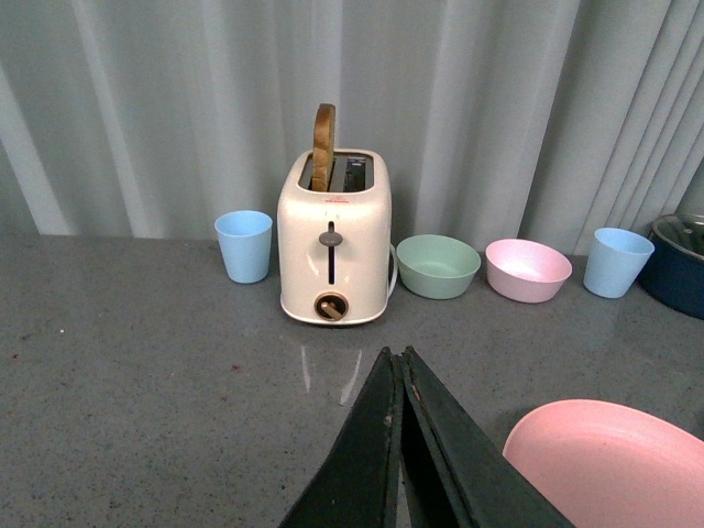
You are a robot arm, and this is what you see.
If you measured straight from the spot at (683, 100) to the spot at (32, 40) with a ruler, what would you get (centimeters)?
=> Estimated: 88.2 centimeters.
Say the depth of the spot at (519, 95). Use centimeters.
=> Approximately 58.3 centimeters.
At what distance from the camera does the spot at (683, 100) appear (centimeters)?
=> 58.2 centimeters, roughly.
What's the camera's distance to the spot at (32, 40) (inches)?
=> It's 23.3 inches away.
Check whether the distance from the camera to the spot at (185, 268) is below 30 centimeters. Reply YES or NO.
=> NO.
